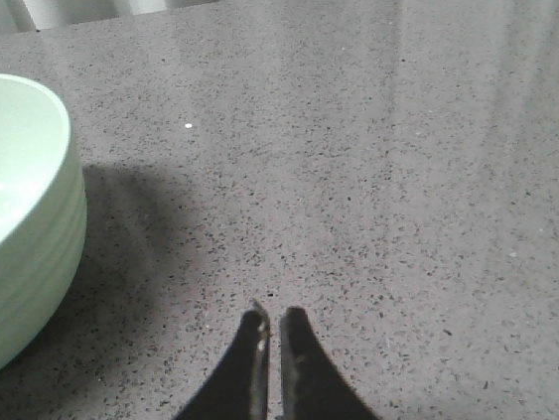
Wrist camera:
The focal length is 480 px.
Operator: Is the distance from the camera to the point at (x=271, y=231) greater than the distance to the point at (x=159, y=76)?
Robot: Nope.
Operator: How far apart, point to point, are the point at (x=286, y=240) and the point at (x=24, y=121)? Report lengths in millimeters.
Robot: 163 mm.
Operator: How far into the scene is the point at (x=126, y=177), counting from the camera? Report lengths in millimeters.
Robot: 347 mm.
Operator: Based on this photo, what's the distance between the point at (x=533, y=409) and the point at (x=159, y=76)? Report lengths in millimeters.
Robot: 389 mm.
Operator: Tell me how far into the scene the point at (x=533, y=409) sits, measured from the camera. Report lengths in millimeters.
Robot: 202 mm.
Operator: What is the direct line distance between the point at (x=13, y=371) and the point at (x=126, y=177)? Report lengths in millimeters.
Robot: 150 mm.
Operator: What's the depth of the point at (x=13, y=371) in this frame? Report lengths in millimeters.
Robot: 242 mm.
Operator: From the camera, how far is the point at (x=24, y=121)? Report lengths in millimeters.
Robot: 273 mm.
